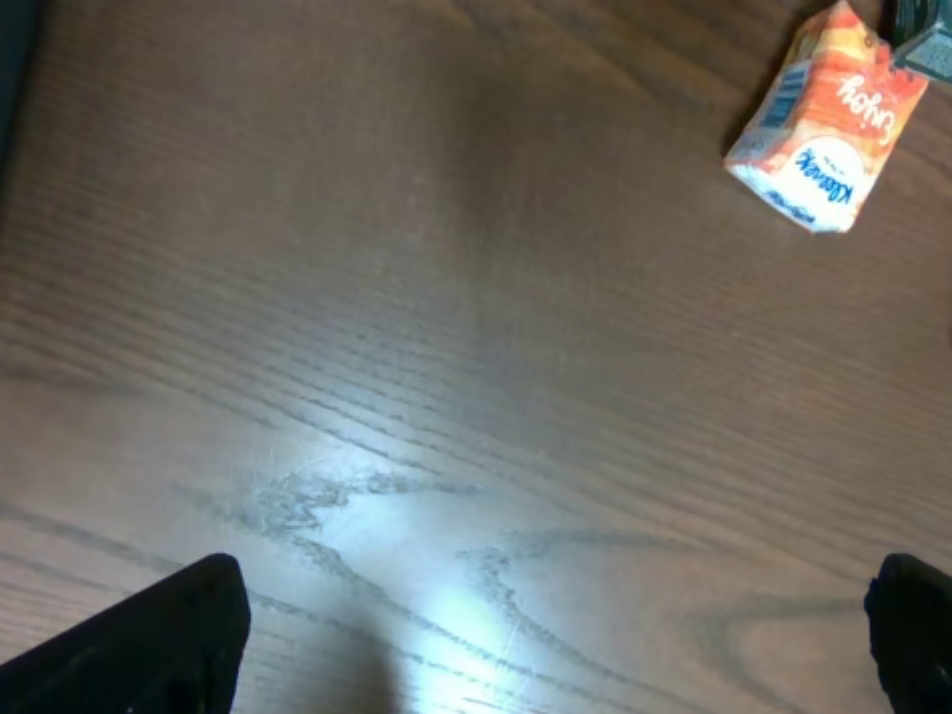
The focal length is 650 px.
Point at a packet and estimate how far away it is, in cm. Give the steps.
Location: (812, 149)
Edges: (772, 84), (890, 152)
Apparent size = √((890 - 772)² + (152 - 84)²) = 136 px
Real size ≈ 5.3 cm
Depth = focal length × real size / apparent size = 650 × 5.3 / 136 = 25.3 cm
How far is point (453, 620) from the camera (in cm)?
29.5
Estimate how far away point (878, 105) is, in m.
0.25
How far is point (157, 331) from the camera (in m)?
0.26
